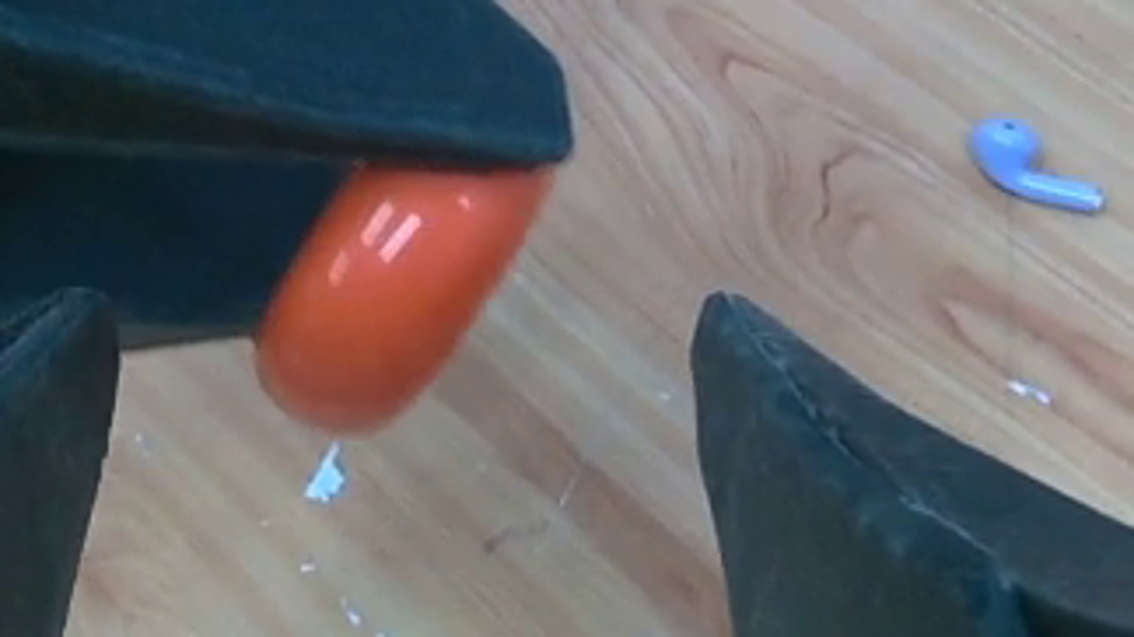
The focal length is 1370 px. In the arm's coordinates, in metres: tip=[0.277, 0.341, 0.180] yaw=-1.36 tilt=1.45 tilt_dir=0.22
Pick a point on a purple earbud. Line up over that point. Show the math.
Purple earbud: at (1009, 145)
Going straight down, the gripper lands at: (399, 331)
Error right in the image ≈ 0.121 m
Error up in the image ≈ 0.115 m
Image right, in the arm's axes = (cos(yaw), sin(yaw)) = (cos(-1.36), sin(-1.36)) = (0.209, -0.978)
Image up, in the arm's axes = (-sin(yaw), cos(yaw)) = (0.978, 0.209)
Move = error right × image right + error up × image up = 0.121 × (0.209, -0.978) + 0.115 × (0.978, 0.209) = (0.138, -0.094) m
Goal = tip + move = (0.277, 0.341) + (0.138, -0.094) = (0.415, 0.247) m
Length of the move = √(0.138² + (-0.094)²) = 0.167 m
Lined up already (within 0.02 m)? 0.167 ≥ 0.02, so no
